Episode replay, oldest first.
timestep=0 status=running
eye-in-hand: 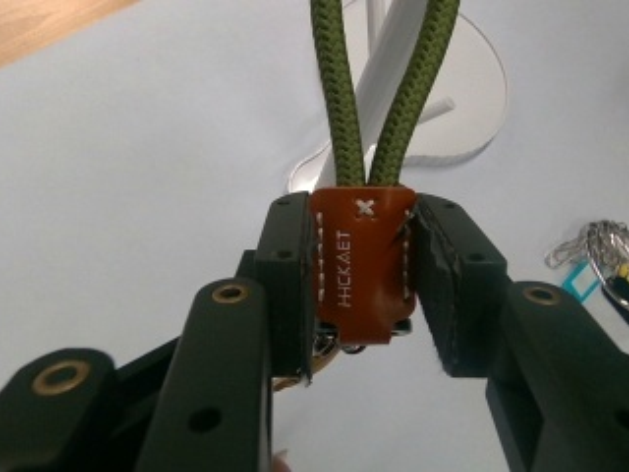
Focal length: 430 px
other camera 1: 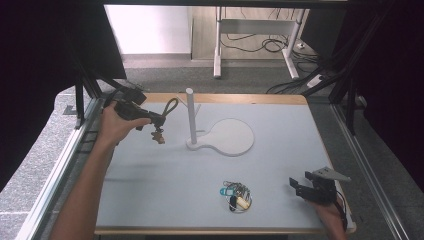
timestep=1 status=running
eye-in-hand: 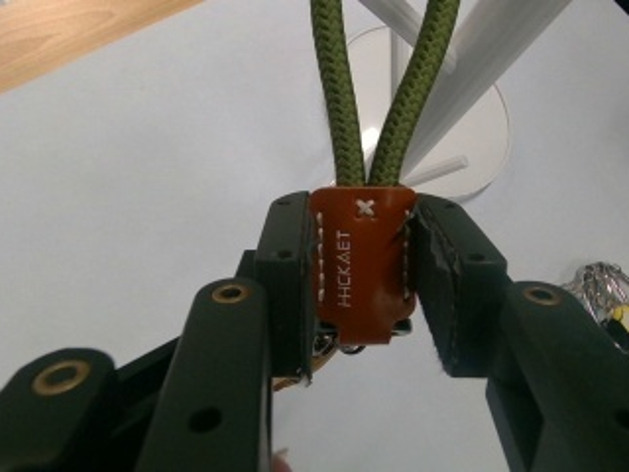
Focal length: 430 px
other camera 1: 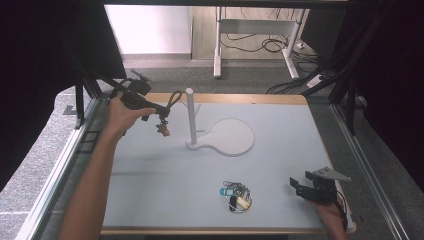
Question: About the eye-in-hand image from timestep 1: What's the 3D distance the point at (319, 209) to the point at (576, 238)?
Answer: 35.1 cm

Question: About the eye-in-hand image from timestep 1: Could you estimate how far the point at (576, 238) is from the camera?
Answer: 36.3 cm

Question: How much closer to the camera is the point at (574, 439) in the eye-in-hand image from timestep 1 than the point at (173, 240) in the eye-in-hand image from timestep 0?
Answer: 23.9 cm

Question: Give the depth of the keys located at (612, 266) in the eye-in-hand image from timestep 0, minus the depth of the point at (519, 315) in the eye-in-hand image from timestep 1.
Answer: 26.2 cm

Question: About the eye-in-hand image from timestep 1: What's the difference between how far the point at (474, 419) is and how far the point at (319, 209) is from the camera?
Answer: 19.7 cm

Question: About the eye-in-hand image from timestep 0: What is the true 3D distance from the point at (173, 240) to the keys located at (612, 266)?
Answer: 33.6 cm

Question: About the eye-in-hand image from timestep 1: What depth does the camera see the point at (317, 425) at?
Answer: 27.3 cm

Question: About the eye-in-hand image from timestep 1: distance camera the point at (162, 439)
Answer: 4.9 cm

